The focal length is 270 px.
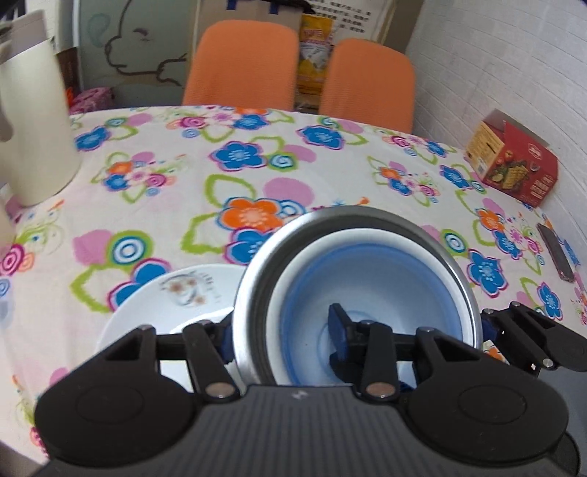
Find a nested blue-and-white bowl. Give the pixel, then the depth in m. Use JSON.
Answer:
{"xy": [385, 279], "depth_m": 0.158}

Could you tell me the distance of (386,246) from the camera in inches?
5.86

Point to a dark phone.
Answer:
(555, 253)

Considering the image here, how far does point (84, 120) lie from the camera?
0.38 m

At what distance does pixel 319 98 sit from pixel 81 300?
1.25m

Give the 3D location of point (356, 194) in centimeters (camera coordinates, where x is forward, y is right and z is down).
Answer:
(36.9, 7.4, -6.8)

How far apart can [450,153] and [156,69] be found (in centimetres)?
144.7

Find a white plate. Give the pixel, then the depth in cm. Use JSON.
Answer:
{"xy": [165, 308], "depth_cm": 19.1}

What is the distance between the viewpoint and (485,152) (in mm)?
500

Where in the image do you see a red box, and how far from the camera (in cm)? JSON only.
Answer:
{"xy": [513, 161], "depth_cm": 45.4}

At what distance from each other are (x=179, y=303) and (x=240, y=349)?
122 mm

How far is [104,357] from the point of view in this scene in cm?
6.5

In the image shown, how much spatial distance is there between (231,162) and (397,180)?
10.22 inches

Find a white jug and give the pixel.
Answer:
(33, 121)

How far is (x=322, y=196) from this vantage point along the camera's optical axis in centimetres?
35.0

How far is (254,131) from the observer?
16.85 inches

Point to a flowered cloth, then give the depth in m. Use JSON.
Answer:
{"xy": [256, 165], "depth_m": 0.368}

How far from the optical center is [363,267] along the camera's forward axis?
0.15 metres

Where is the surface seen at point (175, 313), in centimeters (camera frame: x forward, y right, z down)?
(19.5, -10.1, 5.5)

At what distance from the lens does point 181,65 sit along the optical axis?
1.11m

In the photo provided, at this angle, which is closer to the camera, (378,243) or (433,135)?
(378,243)

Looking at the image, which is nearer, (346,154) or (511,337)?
(511,337)

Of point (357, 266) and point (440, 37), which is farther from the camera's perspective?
point (440, 37)
